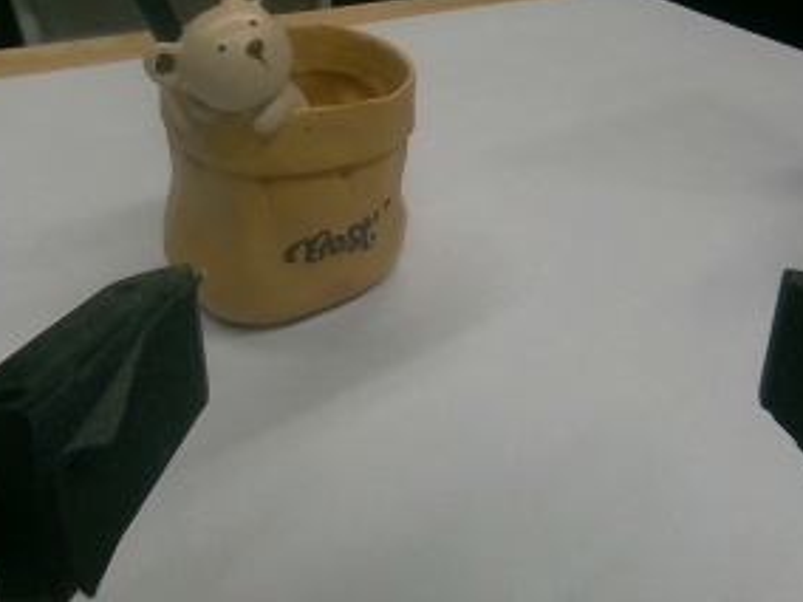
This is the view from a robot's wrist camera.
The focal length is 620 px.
The tan bear-shaped cup is roughly 7.2 cm across.
The camera is separated from the tan bear-shaped cup by 16.2 cm.
